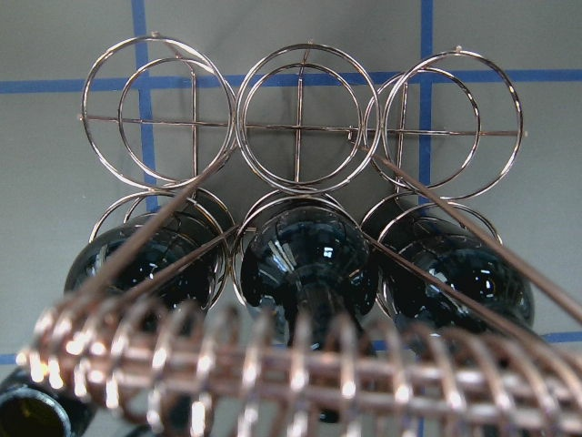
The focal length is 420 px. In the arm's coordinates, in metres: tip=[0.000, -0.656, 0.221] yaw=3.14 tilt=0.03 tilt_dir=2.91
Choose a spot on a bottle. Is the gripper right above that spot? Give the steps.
Bottle: at (441, 248)
Where the gripper would land: (324, 373)
Offset right in the image ≈ 0.064 m
Offset up in the image ≈ 0.037 m
Image right, in the arm's axes = (cos(yaw), sin(yaw)) = (cos(3.14), sin(3.14)) = (-1.000, 0.002)
Image up, in the arm's axes = (-sin(yaw), cos(yaw)) = (-0.002, -1.000)
Move = offset right * image right + offset up * image up = 0.064 * (-1.000, 0.002) + 0.037 * (-0.002, -1.000) = (-0.064, -0.037) m
New position = tip + move = (0.000, -0.656) + (-0.064, -0.037) = (-0.064, -0.693) m
Distance to move = sqrt((-0.064)^2 + (-0.037)^2) = 0.074 m
Lined up (within 0.02 m)? 0.074 >= 0.02, so no
